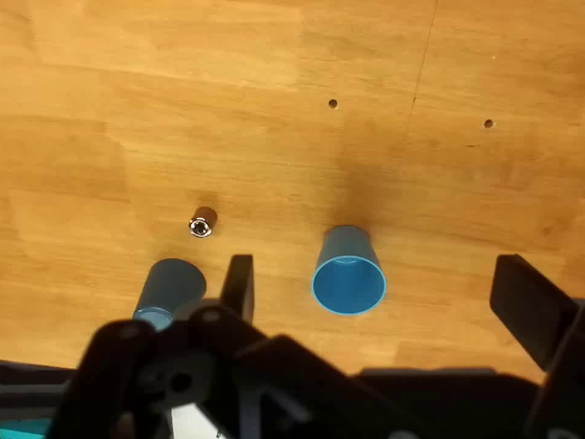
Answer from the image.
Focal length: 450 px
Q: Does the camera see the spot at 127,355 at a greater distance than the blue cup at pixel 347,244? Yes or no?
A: No.
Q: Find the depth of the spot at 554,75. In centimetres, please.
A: About 42 centimetres.
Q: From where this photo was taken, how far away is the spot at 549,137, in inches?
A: That's 18 inches.
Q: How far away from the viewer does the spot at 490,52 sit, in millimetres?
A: Looks like 416 millimetres.
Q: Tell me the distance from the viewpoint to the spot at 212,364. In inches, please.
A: The camera is 4 inches from the spot at 212,364.
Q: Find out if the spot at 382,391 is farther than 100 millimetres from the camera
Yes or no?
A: No.
